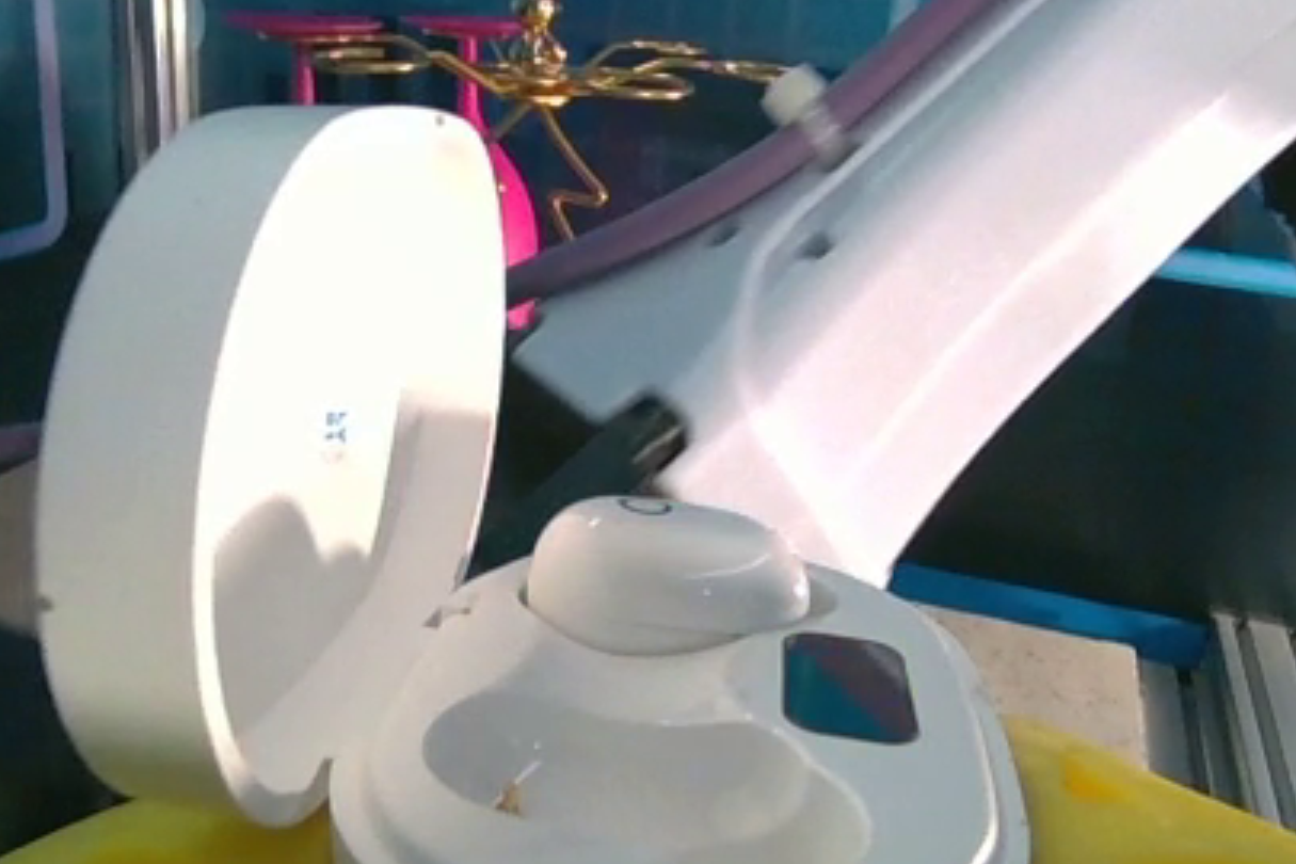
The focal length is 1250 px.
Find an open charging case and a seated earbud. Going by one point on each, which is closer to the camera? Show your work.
Open charging case: pixel (696, 862), depth ≈ 6.2 cm
Seated earbud: pixel (664, 568), depth ≈ 8.3 cm
Comparison: 6.2 < 8.3
Answer: open charging case
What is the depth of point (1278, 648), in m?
0.701
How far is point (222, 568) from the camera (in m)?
0.061
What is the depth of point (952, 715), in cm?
7.6
